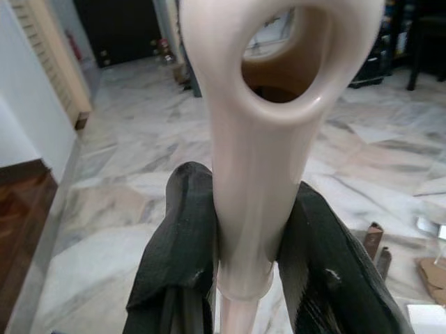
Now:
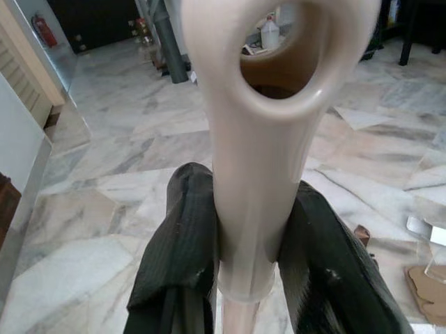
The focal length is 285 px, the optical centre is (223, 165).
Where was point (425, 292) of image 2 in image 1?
[435, 280]
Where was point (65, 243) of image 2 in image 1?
[98, 230]
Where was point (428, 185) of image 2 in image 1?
[435, 192]
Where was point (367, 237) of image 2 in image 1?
[381, 232]
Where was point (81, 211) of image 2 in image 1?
[113, 203]
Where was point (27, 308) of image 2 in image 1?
[67, 282]
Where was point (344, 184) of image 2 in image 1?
[358, 189]
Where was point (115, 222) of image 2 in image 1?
[145, 213]
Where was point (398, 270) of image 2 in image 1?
[410, 261]
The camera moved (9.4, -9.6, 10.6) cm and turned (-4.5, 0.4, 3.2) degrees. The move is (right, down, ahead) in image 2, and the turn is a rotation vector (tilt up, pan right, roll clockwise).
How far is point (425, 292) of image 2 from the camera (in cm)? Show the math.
Same point in image 1: (435, 280)
Lens distortion: small
Without the rotation = (435, 280) rotated by (4.5, -0.4, -3.2) degrees = (432, 243)
Shift in y = 243 - 292 = -49 px
Pixels from centre = 243 - 165 = 78 px
Depth = (focal length * move down - pixels from centre * move ahead) / shift = (285 * (-9.6) - 78 * 10.6) / (-49) = (-2736 - 826.8) / (-49) = -3562.8 / (-49) = 72.7 cm
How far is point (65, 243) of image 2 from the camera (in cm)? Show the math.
Same point in image 1: (98, 230)
Lens distortion: small
Without the rotation = (98, 230) rotated by (4.5, -0.4, -3.2) degrees = (101, 214)
Shift in x = 101 - 65 = 36 px
Pixels from centre = 101 - 223 = -122 px
Depth = (focal length * move right - pixels from centre * move ahead) / shift = (285 * 9.4 - (-122) * 10.6) / 36 = (2679 - (-1293.2)) / 36 = 3972.2 / 36 = 110.3 cm
